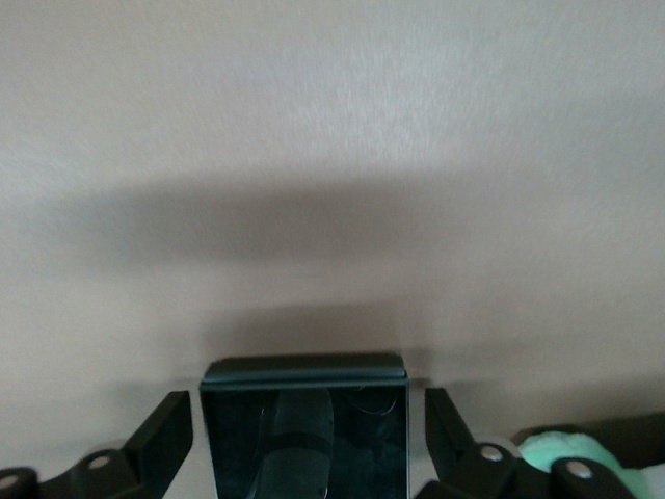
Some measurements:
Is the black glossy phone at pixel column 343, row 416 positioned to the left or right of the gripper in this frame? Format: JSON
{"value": "right"}
